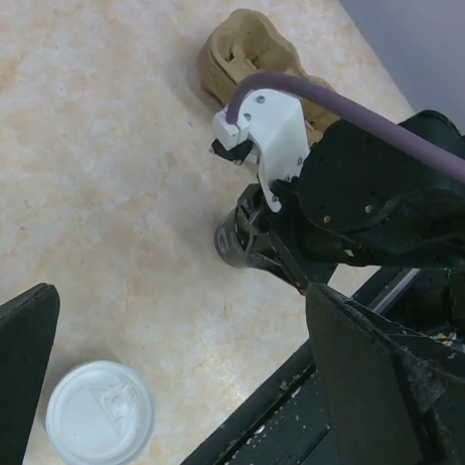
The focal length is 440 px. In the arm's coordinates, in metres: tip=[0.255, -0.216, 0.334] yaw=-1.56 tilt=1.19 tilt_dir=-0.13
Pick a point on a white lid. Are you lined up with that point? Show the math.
White lid: pixel (100, 412)
Spot straight below the gripper: (73, 345)
Gap right in the picture: about 0.021 m
Gap up in the picture: about -0.060 m
Picture right, in the arm's axes = (cos(yaw), sin(yaw)) = (cos(-1.56), sin(-1.56)) = (0.011, -1.000)
Picture up, in the arm's axes = (-sin(yaw), cos(yaw)) = (1.000, 0.011)
Move = gap right * picture right + gap up * picture up = 0.021 * (0.011, -1.000) + (-0.060) * (1.000, 0.011) = (-0.060, -0.022) m
Target = tip + move = (0.255, -0.216) + (-0.060, -0.022) = (0.195, -0.238) m
Distance to move = sqrt((-0.060)^2 + (-0.022)^2) = 0.064 m
Lined up (within 0.02 m)? 0.064 >= 0.02, so no
